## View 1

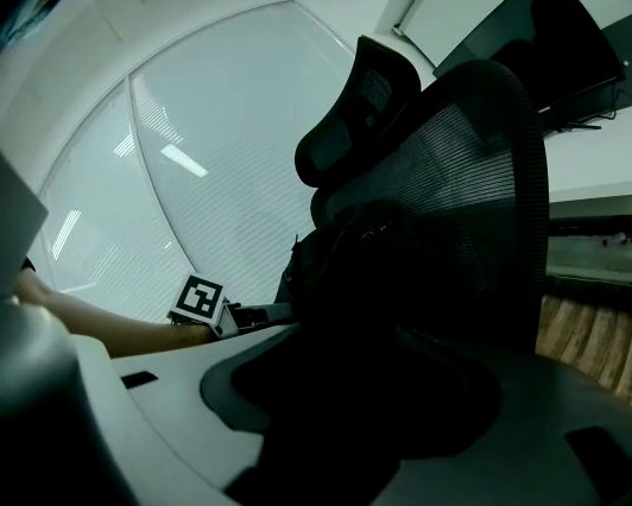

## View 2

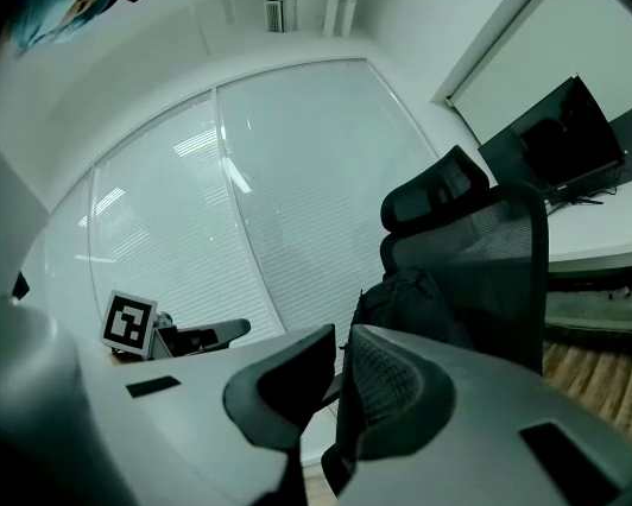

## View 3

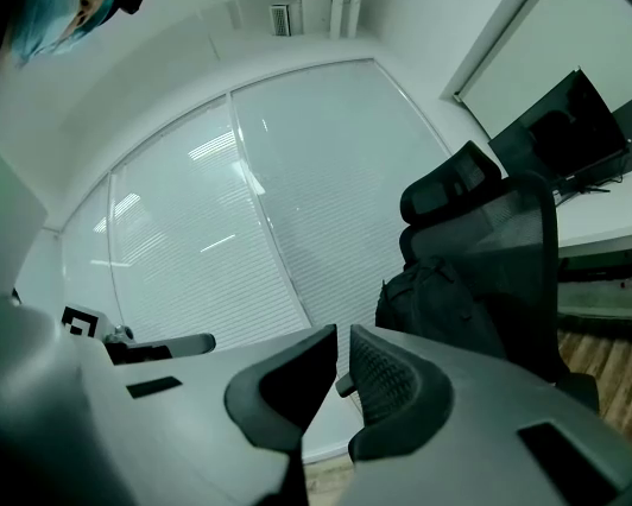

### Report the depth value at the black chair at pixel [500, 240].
I'd estimate 33.4cm.

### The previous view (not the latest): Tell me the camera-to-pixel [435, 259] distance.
Depth: 47.8cm.

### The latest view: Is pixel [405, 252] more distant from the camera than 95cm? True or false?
False.

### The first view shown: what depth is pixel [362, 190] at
Somewhere near 34.7cm.

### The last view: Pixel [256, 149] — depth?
It's about 93.6cm away.

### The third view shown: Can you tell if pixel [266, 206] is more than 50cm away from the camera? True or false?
True.

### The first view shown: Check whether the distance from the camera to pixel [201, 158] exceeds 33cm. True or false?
True.

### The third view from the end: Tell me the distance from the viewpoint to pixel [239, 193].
67.7cm.

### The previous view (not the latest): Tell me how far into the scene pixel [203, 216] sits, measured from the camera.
Approximately 84.2cm.

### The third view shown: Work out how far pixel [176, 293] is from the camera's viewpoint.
Roughly 87.9cm from the viewpoint.

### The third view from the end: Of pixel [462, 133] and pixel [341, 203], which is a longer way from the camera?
Pixel [341, 203] is further.

